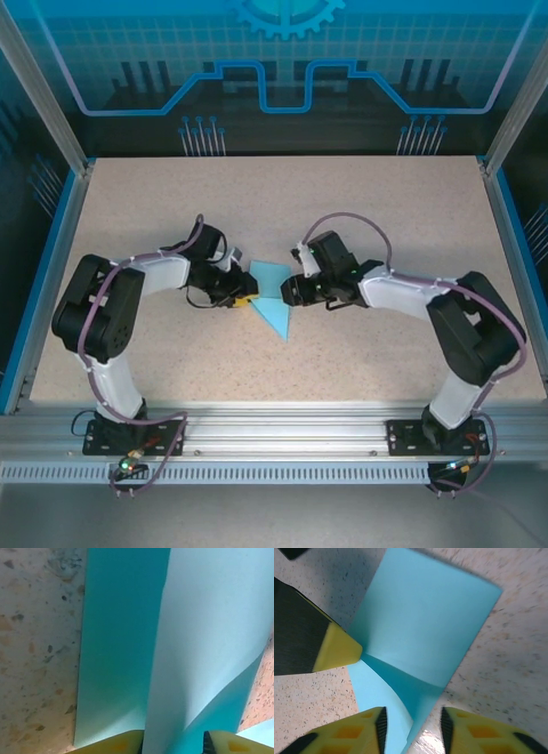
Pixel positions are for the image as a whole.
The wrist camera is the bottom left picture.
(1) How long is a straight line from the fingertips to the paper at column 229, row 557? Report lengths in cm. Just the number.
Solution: 6.4
